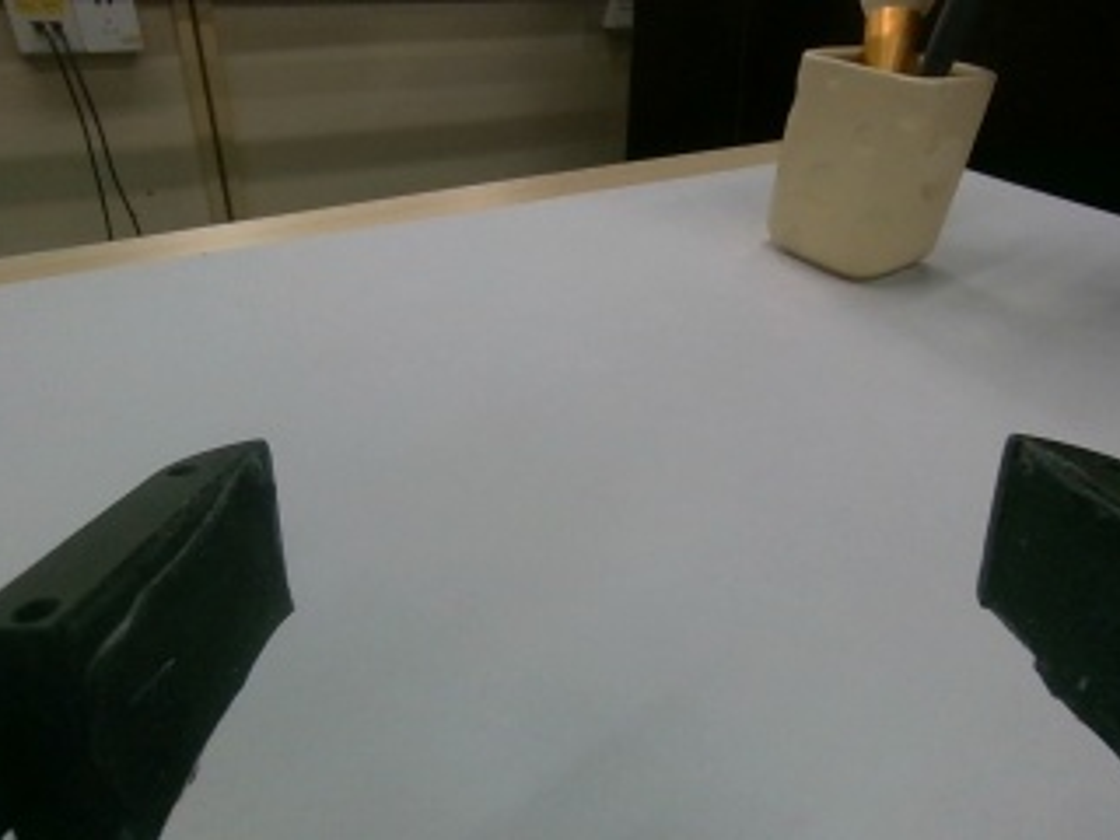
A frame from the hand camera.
1. Is the distant cup @ <873, 159>'s width bigger than 70 mm? Write 1 for yes and 0 for no.
1
2. Find the distance between the distant cup @ <873, 159> and the camera. Answer in mm.
Roughly 391 mm
